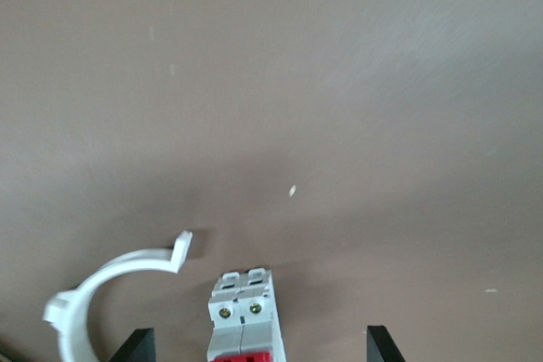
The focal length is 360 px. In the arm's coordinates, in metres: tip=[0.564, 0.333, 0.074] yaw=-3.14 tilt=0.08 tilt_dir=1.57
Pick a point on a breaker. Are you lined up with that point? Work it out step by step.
Breaker: pixel (247, 351)
Spot straight below the gripper: (265, 288)
Error right in the image ≈ -0.008 m
Error up in the image ≈ -0.021 m
Image right, in the arm's axes = (cos(yaw), sin(yaw)) = (cos(-3.14), sin(-3.14)) = (-1.000, -0.002)
Image up, in the arm's axes = (-sin(yaw), cos(yaw)) = (0.002, -1.000)
Move = error right · image right + error up · image up = -0.008 · (-1.000, -0.002) + (-0.021) · (0.002, -1.000) = (0.008, 0.021) m
Target = tip + move = (0.564, 0.333) + (0.008, 0.021) = (0.572, 0.354) m
Distance to move = √(0.008² + 0.021²) = 0.022 m
Lined up (within 0.02 m)? 0.022 ≥ 0.02, so no
